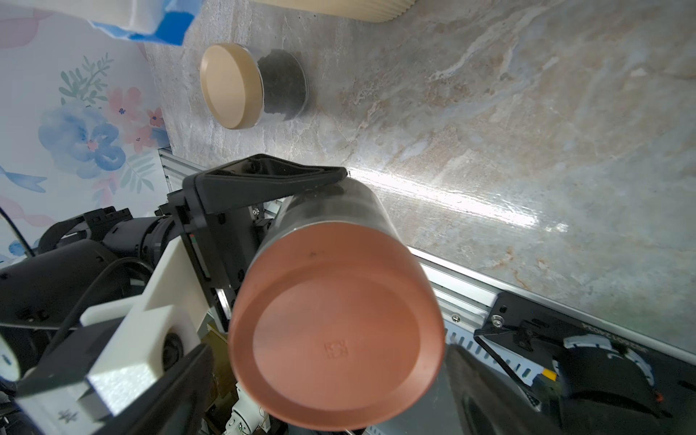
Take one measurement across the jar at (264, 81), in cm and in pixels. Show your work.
Actual span: about 12.8 cm
Edges: (202, 89), (306, 77)
Span in the image = sqrt((306 - 202)^2 + (89 - 77)^2) = 105 px
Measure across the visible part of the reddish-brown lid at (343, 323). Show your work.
Actual span: about 7.2 cm
Edges: (231, 361), (433, 294)
Span in the image = sqrt((433 - 231)^2 + (361 - 294)^2) = 213 px
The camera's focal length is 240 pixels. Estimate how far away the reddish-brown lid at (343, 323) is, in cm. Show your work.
Depth = focal length * actual span / span in the image = 240 * 7.2 / 213 = 8.1 cm
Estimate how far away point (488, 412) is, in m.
0.070
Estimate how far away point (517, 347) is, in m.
0.302
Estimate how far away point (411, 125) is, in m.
0.285
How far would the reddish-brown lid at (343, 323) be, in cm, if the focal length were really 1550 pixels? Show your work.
Depth = focal length * actual span / span in the image = 1550 * 7.2 / 213 = 52.4 cm
